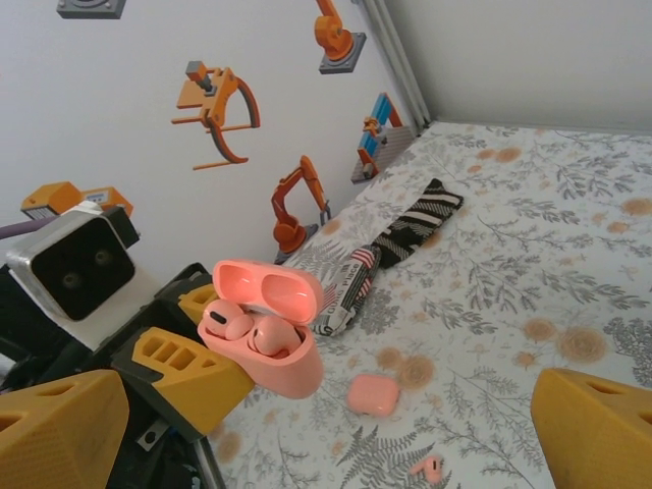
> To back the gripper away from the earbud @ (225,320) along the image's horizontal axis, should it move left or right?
Right.
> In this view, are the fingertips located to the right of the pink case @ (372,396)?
No.
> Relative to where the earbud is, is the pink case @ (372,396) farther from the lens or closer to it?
Farther.
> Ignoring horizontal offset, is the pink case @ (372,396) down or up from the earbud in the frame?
Down.
